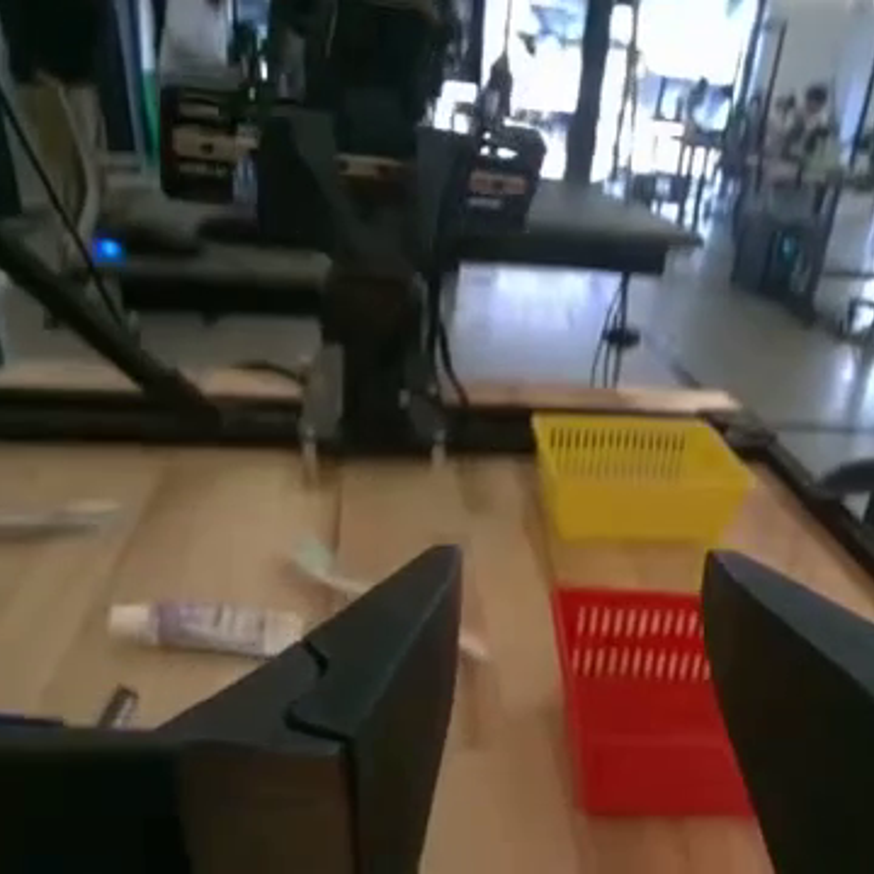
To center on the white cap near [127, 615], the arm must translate left.
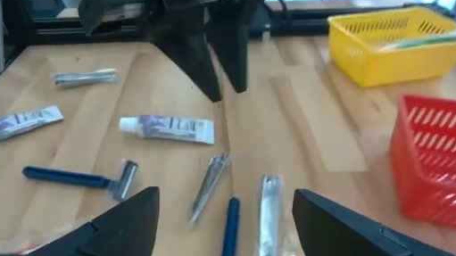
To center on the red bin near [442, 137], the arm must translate right.
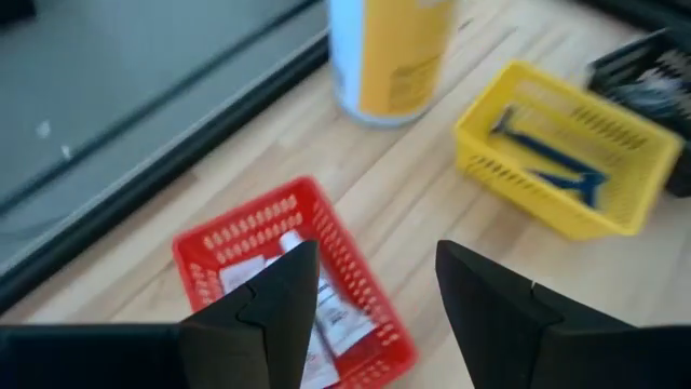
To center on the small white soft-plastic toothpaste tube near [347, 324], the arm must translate left.
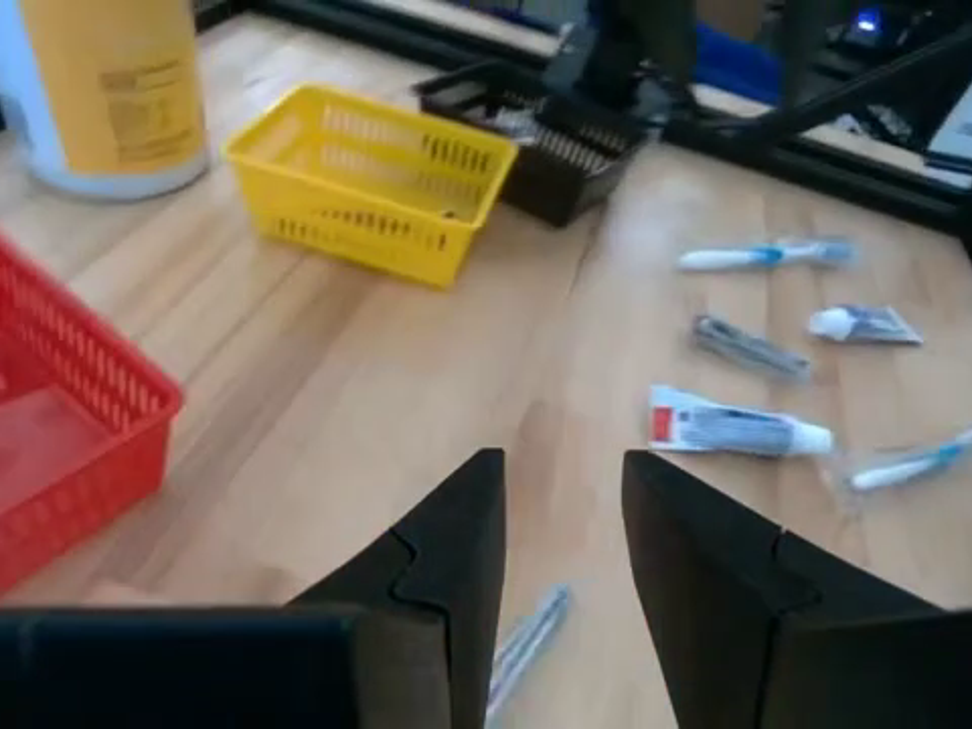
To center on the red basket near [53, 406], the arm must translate left.
